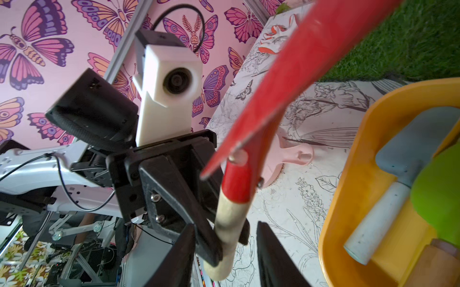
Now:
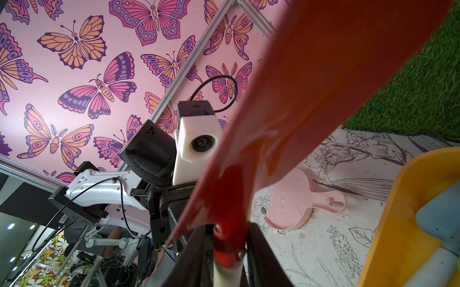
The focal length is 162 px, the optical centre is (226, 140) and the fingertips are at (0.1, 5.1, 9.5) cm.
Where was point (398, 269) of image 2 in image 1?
[358, 207]
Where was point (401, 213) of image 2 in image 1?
[363, 155]
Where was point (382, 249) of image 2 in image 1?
[346, 190]
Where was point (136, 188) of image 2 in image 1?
[78, 162]
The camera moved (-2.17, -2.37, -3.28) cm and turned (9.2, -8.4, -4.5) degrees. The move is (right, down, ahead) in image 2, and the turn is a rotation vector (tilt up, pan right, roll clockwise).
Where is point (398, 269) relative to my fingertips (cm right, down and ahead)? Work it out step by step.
Same point in image 1: (358, 207)
Lens distortion: small, but non-square pixels can throw off triangulation
Estimated depth ≈ 20.5 cm
Right of the camera ≈ 21.9 cm
Down from the camera ≈ 15.3 cm
From the fingertips = (right, down, depth) - fingertips = (21.9, 15.3, 20.5) - (0.1, 5.1, 9.5) = (21.8, 10.2, 11.0) cm
Between the fingers? no
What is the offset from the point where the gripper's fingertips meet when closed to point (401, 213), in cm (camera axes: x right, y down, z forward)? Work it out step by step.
Same point in image 1: (363, 155)
Lens distortion: small, but non-square pixels can throw off triangulation
Estimated depth ≈ 21.0 cm
Right of the camera ≈ 22.9 cm
Down from the camera ≈ 8.8 cm
From the fingertips = (right, down, depth) - fingertips = (22.9, 8.8, 21.0) - (0.1, 5.1, 9.5) = (22.8, 3.7, 11.5) cm
Between the fingers? no
